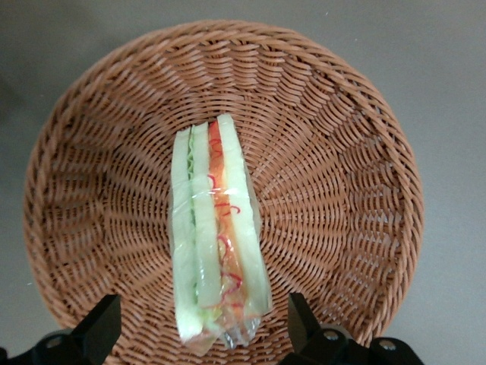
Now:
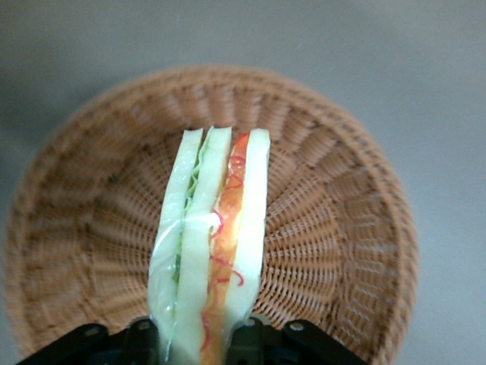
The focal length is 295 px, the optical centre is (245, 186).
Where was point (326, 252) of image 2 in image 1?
[332, 220]
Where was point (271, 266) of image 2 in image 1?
[278, 228]
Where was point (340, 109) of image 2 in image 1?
[361, 76]
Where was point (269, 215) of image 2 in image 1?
[280, 178]
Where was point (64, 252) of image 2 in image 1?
[81, 196]
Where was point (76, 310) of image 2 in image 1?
[88, 254]
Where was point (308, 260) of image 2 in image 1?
[315, 226]
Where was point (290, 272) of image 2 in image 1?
[296, 236]
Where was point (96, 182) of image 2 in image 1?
[117, 133]
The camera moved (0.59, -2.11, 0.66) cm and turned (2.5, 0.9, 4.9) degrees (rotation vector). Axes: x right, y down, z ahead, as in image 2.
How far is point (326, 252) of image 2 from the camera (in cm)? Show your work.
In image 1: (332, 220)
Lens distortion: small
Without the rotation = (332, 220) rotated by (-2.5, -0.9, -4.9) degrees = (331, 226)
Shift in y = 226 - 252 = -26 px
Pixels from centre = 226 - 186 = 40 px
Depth = (focal length * move down - pixels from centre * move ahead) / shift = (295 * (-2.11) - 40 * 0.66) / (-26) = (-622.45 - 26.4) / (-26) = -648.85 / (-26) = 25.0 cm
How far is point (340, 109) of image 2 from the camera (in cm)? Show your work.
In image 1: (361, 76)
Lens distortion: small
Without the rotation = (361, 76) rotated by (-2.5, -0.9, -4.9) degrees = (345, 82)
Shift in y = 82 - 109 = -27 px
Pixels from centre = 82 - 186 = -104 px
Depth = (focal length * move down - pixels from centre * move ahead) / shift = (295 * (-2.11) - (-104) * 0.66) / (-27) = (-622.45 - (-68.64)) / (-27) = -553.81 / (-27) = 20.5 cm
